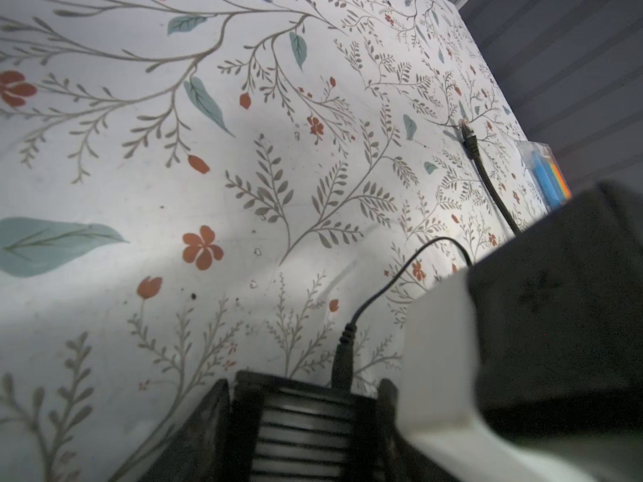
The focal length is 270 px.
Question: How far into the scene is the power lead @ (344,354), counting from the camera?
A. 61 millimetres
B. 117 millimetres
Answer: B

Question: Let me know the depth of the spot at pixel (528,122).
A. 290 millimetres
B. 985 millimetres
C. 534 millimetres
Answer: C

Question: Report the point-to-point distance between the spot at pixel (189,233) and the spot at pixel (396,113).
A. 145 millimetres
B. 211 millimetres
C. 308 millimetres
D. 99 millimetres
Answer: B

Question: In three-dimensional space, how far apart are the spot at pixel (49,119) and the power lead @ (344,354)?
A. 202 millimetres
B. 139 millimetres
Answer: B

